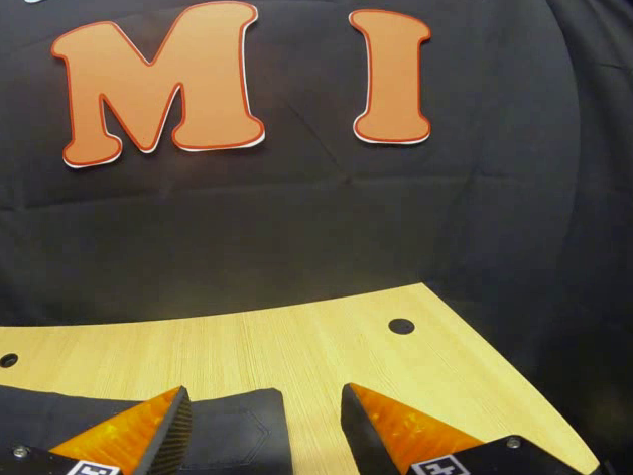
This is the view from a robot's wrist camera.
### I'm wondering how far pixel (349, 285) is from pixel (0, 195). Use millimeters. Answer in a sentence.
The estimated distance from pixel (349, 285) to pixel (0, 195) is 788 mm.

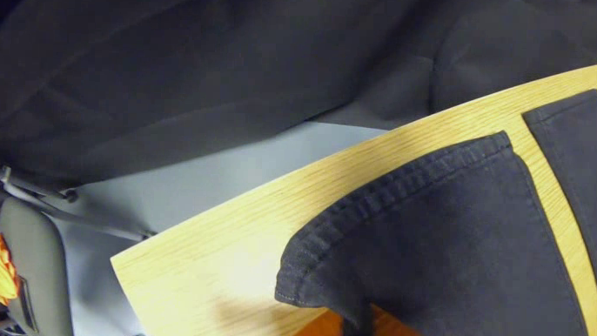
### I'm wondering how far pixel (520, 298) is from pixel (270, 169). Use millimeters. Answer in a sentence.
The estimated distance from pixel (520, 298) to pixel (270, 169) is 888 mm.

